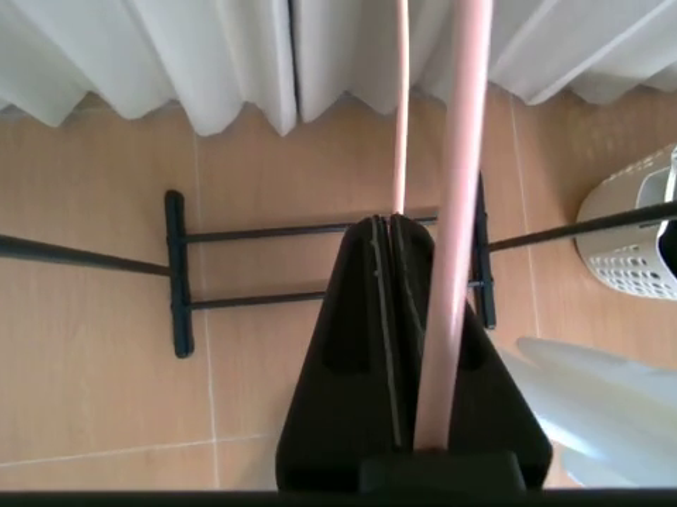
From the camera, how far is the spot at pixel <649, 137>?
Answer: 1225 mm.
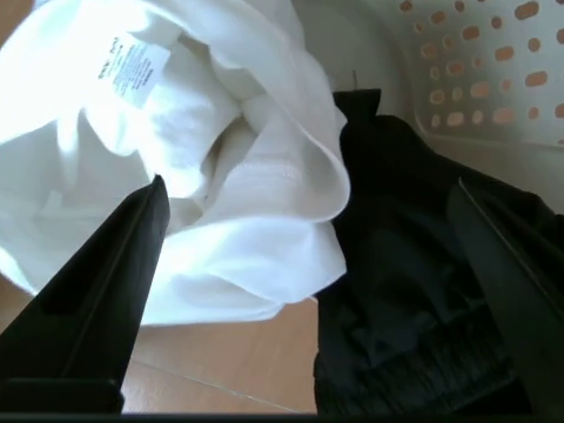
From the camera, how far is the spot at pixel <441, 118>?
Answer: 497 mm.
